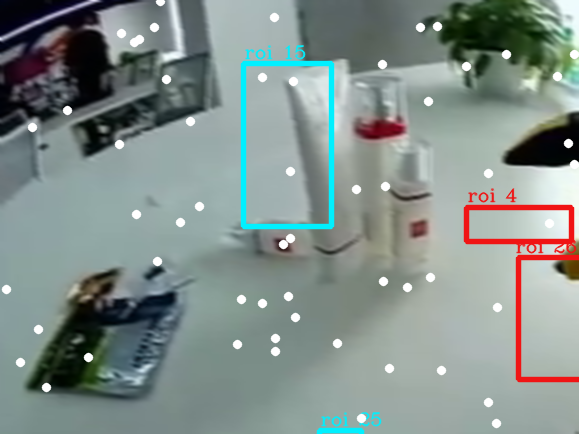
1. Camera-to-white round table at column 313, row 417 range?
23.3 centimeters.
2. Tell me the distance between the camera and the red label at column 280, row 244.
39.8 centimeters.
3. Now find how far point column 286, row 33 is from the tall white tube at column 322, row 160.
307.9 centimeters.
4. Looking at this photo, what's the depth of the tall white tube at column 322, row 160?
29.9 centimeters.
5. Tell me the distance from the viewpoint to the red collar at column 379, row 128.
32.0 centimeters.
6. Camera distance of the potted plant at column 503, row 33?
80.6 centimeters.
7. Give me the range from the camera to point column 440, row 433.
20.3 centimeters.
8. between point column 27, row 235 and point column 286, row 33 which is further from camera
Point column 286, row 33.
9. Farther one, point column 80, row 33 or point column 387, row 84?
Point column 80, row 33.
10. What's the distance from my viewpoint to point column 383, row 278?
34.4 centimeters.
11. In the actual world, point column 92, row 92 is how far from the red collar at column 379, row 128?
372.6 centimeters.
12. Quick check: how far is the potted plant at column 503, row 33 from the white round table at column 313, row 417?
95.6 centimeters.
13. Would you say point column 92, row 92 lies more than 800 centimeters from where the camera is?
No.
